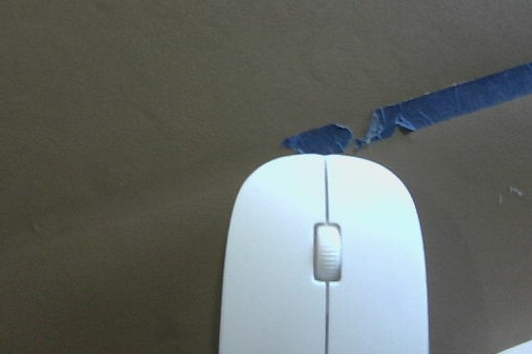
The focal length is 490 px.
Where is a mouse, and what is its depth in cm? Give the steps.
Position in the image: (324, 287)
Edge pixels: (224, 262), (425, 262)
Apparent span = 425 − 224 = 201 px
Real span ≈ 5.6 cm
Distance = focal length × real span ÷ apparent span = 490 × 5.6 ÷ 201 = 13.7 cm
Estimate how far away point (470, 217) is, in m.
0.158
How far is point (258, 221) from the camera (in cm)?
13.7
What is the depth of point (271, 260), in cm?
13.4
